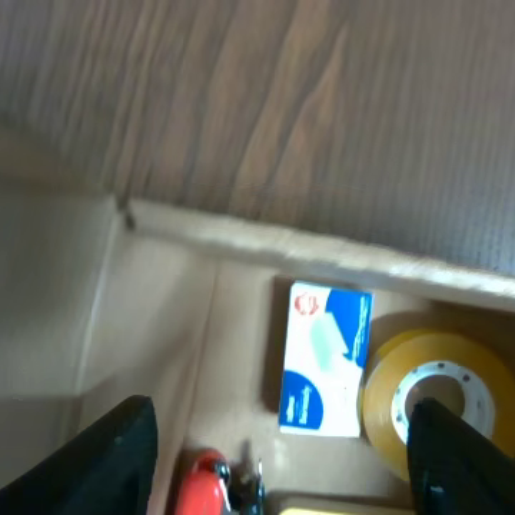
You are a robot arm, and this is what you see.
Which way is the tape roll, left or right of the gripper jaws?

Right

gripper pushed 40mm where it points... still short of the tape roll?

Yep

